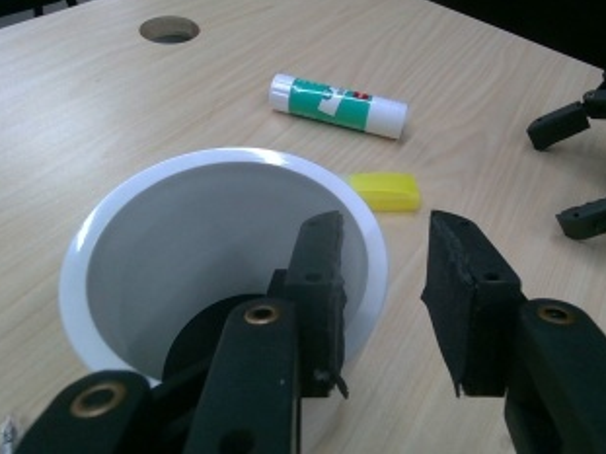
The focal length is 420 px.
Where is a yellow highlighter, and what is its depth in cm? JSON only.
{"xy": [386, 191], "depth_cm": 25.7}
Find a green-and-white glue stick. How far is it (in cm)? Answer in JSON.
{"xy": [338, 106], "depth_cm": 29.4}
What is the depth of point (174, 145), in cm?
27.8
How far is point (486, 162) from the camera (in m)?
0.308
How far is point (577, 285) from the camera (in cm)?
24.8
